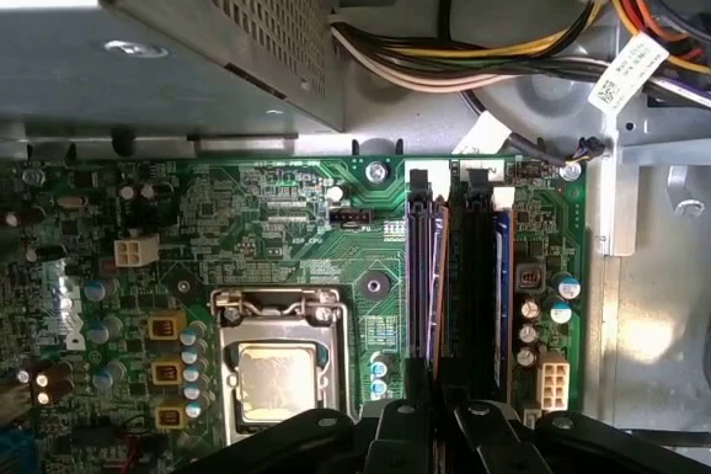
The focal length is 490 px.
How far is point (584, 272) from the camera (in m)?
0.19
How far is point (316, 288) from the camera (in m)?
0.19
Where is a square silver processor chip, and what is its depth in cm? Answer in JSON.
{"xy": [277, 372], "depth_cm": 18.8}
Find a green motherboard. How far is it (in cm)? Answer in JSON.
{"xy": [129, 255], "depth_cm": 17.8}
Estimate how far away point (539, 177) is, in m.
0.18
